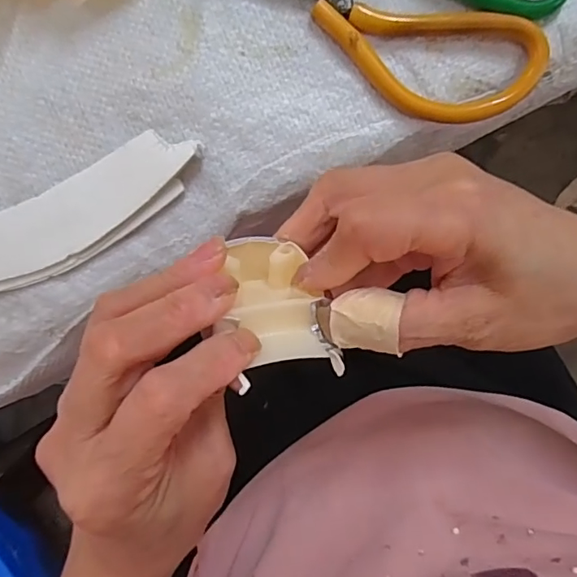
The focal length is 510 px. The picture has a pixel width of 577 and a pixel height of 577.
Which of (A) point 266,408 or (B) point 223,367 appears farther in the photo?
(A) point 266,408

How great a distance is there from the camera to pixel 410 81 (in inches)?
9.88

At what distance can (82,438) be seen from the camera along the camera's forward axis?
15.8 cm

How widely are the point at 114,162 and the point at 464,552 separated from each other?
23.2cm

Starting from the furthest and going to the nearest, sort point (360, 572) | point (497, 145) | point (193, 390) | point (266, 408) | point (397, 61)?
point (497, 145), point (266, 408), point (397, 61), point (360, 572), point (193, 390)

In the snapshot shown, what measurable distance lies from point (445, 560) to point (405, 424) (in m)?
0.079

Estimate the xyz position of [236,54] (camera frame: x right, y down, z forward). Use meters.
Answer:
(-0.026, -0.115, 0.246)

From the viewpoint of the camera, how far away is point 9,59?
0.248 metres

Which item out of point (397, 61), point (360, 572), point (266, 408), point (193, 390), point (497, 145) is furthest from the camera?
point (497, 145)

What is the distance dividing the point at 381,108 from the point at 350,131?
0.74 inches

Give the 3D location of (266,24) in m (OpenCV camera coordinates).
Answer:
(-0.011, -0.130, 0.246)

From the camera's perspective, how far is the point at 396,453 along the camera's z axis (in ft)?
0.873

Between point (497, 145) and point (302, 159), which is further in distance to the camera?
point (497, 145)

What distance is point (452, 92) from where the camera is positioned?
0.252m

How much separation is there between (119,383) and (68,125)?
15.6cm

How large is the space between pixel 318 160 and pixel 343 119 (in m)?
0.023

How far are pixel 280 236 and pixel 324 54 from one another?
0.101 meters

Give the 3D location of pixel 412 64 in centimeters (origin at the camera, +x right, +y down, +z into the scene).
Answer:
(6.0, -11.0, 24.8)

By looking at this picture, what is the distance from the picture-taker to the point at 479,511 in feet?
0.757

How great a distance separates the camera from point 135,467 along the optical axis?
151mm

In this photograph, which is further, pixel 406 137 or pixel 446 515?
pixel 406 137

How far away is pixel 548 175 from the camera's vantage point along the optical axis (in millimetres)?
944

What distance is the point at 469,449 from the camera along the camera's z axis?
26.2cm
